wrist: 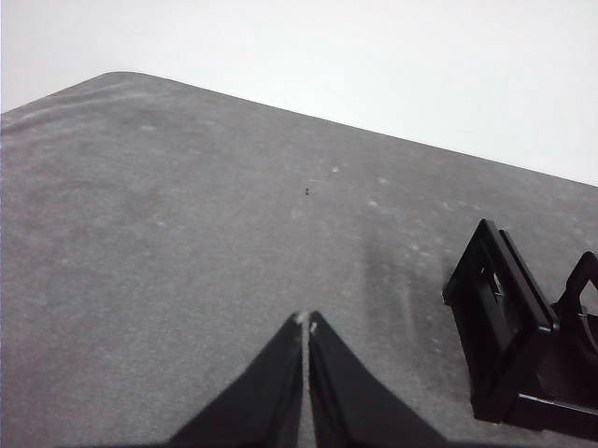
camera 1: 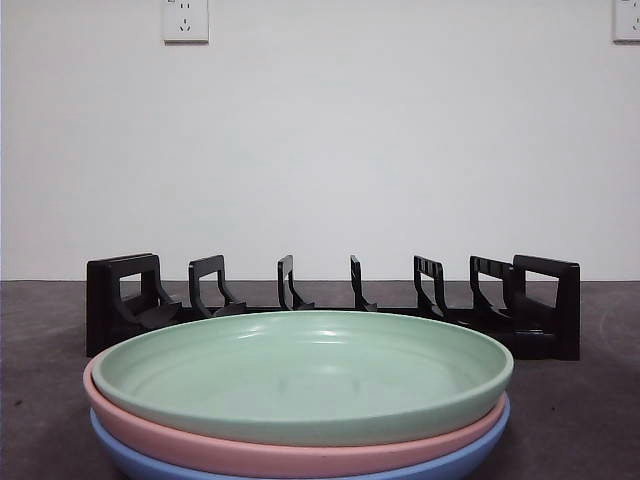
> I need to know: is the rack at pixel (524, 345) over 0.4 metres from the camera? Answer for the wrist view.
nope
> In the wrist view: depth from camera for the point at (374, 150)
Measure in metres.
Maybe 0.636 metres.
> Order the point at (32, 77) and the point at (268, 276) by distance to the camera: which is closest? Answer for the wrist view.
The point at (268, 276), by the look of it.
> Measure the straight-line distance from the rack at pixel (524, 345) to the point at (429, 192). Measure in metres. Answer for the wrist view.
Close to 0.332 metres.
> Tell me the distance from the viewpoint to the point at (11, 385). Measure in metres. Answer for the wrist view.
Depth: 0.217 metres.
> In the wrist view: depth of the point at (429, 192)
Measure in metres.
About 0.544 metres from the camera.
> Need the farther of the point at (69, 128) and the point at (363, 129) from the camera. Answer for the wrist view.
The point at (363, 129) sits farther back.
